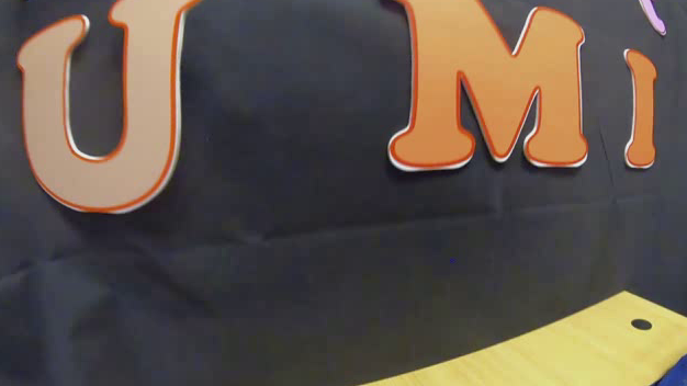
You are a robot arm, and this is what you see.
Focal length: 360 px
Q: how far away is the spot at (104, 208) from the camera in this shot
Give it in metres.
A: 0.381 m.
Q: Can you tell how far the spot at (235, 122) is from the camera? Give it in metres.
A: 0.397 m.
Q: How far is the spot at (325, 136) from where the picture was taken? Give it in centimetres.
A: 42.5 cm.
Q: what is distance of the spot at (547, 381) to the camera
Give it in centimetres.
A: 47.5 cm.
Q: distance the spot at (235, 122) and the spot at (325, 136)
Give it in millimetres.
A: 109 mm.
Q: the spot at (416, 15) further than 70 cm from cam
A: No.
